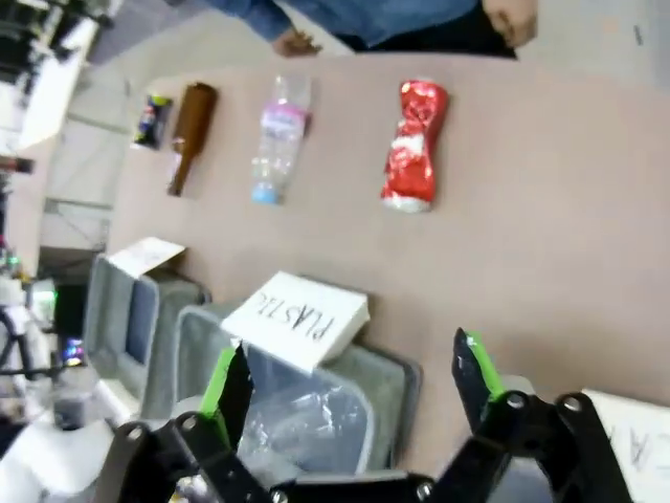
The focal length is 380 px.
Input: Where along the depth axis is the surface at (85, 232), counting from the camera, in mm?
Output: roughly 2045 mm
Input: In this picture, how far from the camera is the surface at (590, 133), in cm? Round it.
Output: roughly 30 cm
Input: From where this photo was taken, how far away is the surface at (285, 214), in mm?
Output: roughly 491 mm
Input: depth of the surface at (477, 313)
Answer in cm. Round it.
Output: roughly 35 cm
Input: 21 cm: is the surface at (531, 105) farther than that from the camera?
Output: yes
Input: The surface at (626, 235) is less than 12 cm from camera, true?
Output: no
